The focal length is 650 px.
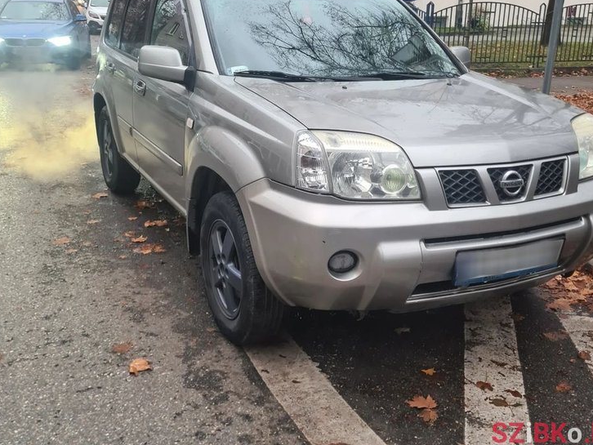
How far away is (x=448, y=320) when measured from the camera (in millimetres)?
3851

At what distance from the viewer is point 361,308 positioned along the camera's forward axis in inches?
113

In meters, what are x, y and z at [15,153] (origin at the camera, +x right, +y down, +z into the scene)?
(-3.36, -0.83, 7.84)

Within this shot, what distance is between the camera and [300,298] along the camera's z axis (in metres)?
2.89

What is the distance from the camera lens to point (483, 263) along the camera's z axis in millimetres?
2865

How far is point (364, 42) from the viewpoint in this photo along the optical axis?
402cm

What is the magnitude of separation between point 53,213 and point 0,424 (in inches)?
124

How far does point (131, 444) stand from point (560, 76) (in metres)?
14.8

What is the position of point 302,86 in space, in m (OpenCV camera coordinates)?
(0.03, -0.73, 3.48)

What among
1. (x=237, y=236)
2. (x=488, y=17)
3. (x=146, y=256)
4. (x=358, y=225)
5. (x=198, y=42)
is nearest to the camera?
(x=358, y=225)

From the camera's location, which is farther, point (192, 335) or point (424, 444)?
point (192, 335)

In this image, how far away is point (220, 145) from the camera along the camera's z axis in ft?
10.8

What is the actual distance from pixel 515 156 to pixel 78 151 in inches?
250

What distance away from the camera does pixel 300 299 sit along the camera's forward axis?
2.90 metres

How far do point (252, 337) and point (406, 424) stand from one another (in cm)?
91

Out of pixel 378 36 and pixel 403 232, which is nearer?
pixel 403 232

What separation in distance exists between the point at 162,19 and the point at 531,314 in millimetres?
3109

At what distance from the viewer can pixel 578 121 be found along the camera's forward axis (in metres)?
3.36

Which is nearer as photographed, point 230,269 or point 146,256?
point 230,269

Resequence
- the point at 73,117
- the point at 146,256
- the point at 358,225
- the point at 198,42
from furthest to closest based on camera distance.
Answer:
1. the point at 73,117
2. the point at 146,256
3. the point at 198,42
4. the point at 358,225

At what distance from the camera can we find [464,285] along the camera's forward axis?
2.87m

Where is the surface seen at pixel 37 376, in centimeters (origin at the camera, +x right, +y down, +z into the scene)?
(-127, 75, 321)

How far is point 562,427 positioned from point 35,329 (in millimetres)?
2776
